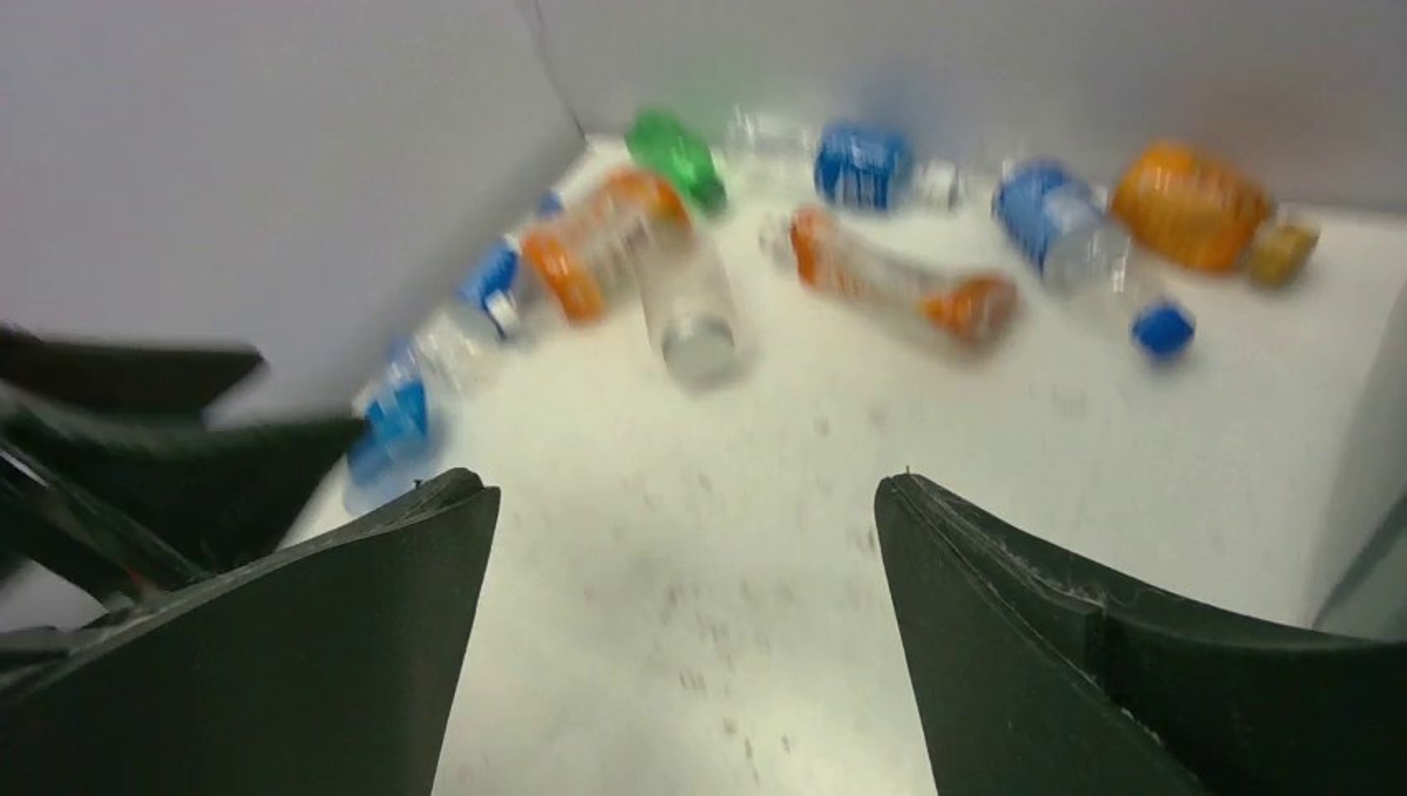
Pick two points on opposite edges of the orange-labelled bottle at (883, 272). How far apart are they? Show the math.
True size ≈ 20.8 cm
Endpoints: (764, 230), (1009, 317)
Size in pixels = √((1009 − 764)² + (317 − 230)²) = 260 px
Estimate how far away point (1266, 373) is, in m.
0.429
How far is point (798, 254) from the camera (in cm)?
58.2
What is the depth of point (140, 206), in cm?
56.0
